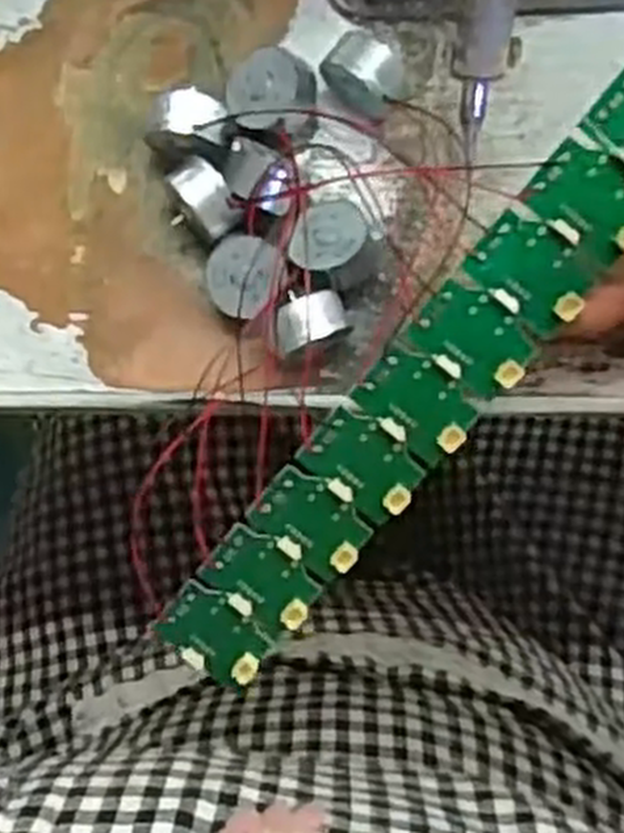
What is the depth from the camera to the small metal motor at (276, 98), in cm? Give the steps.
Opposite edges: (271, 46), (271, 129)
Real size parallel to the image plane ≈ 2.4 cm
Size in the image = 129 - 46 = 83 px
Focal length ≈ 1040 px
Distance = focal length * real size / size in the image = 1040 * 2.4 / 83 = 30.1 cm
